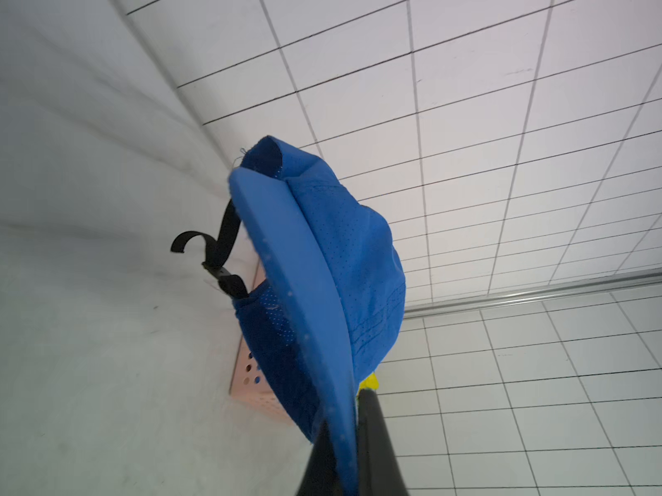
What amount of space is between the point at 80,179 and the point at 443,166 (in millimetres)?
453

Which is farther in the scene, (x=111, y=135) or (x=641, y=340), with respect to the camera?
(x=641, y=340)

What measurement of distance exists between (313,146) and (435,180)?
219 mm

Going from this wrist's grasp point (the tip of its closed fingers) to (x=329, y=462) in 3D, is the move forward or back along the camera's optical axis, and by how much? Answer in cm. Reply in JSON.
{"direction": "back", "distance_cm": 3.0}

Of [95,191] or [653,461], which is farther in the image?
[653,461]

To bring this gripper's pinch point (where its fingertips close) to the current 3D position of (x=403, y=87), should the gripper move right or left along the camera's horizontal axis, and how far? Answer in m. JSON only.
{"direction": "right", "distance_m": 0.090}

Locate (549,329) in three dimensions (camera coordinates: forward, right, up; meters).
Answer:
(0.718, 0.579, -0.202)

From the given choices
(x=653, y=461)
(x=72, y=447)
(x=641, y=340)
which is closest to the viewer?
(x=72, y=447)

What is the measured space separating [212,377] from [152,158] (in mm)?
230

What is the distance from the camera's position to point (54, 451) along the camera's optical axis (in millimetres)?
180

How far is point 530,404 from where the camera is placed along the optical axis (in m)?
0.644

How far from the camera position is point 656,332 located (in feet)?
2.094

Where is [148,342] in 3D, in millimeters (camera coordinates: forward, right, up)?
(253, -162, -79)

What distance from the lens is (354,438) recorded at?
0.067 meters

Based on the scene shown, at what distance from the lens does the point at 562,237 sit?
59.6cm

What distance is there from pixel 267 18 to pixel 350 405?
35.5cm

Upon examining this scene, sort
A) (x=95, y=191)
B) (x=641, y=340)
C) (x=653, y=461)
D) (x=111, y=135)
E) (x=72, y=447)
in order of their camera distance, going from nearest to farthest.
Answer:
(x=72, y=447) → (x=95, y=191) → (x=111, y=135) → (x=653, y=461) → (x=641, y=340)

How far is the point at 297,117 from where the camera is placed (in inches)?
15.30

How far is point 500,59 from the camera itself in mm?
324

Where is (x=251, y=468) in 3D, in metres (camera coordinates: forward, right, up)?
(0.360, -0.102, -0.266)

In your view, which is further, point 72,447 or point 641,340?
point 641,340

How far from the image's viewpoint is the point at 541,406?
634mm

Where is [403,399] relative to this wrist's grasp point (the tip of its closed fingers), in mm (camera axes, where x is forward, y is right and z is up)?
(641, 192, -328)

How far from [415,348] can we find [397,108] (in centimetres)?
63.6

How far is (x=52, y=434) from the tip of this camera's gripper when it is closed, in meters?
0.206

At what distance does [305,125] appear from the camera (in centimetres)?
39.8

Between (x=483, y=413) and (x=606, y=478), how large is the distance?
23.0 centimetres
